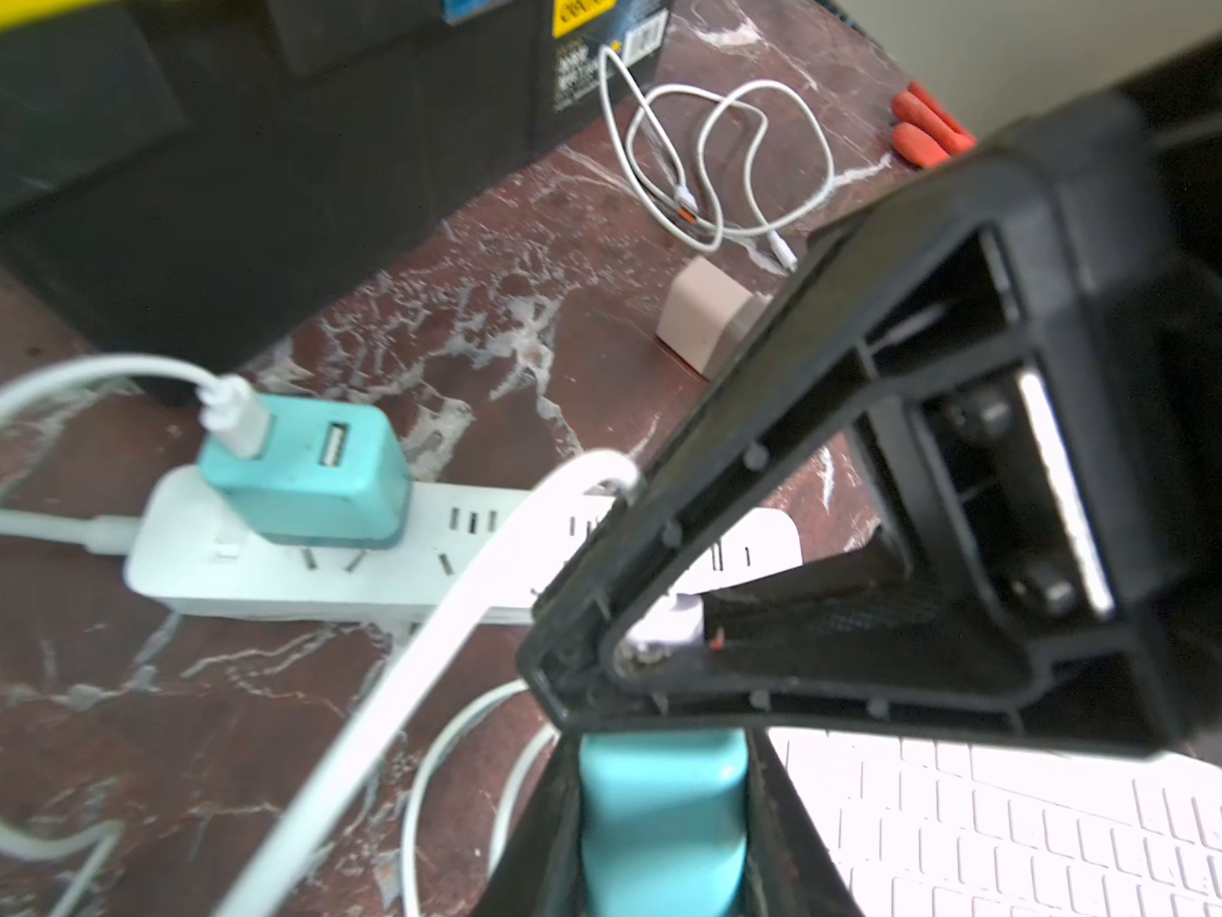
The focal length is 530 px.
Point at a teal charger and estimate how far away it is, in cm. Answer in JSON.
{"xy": [326, 487], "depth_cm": 13.5}
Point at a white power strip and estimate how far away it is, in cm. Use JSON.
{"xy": [201, 563], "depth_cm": 16.1}
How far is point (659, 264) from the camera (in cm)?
29.6
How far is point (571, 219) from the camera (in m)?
0.292
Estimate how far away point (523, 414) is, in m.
0.237
